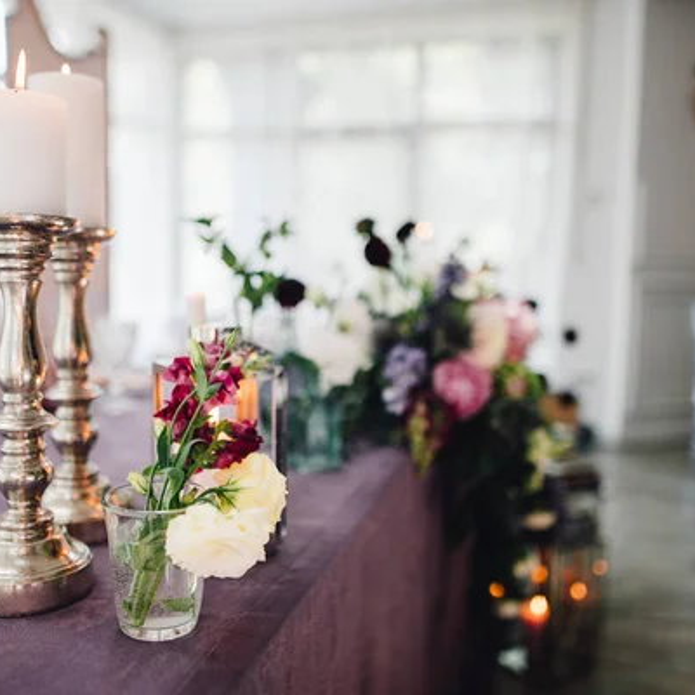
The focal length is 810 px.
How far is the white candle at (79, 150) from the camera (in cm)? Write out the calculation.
Opposite edges: (78, 73), (82, 227)
Real span ~ 14.9 cm
Apparent span = sqrt((82 - 78)**2 + (227 - 73)**2) = 154 px
Distance = focal length * real span / apparent span = 810 * 14.9 / 154 = 78.4 cm
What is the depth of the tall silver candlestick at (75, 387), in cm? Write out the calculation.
Opposite edges: (79, 230), (73, 537)
Real span ~ 30.7 cm
Apparent span = sqrt((79 - 73)**2 + (537 - 230)**2) = 307 px
Distance = focal length * real span / apparent span = 810 * 30.7 / 307 = 81.0 cm
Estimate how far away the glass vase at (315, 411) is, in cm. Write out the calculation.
Opposite edges: (302, 354), (312, 472)
Real span ~ 16.3 cm
Apparent span = sqrt((312 - 302)**2 + (472 - 354)**2) = 118 px
Distance = focal length * real span / apparent span = 810 * 16.3 / 118 = 111.9 cm
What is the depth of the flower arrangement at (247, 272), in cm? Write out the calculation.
Opposite edges: (189, 221), (289, 221)
Real span ~ 11.4 cm
Apparent span = 289 - 189 = 100 px
Distance = focal length * real span / apparent span = 810 * 11.4 / 100 = 92.3 cm
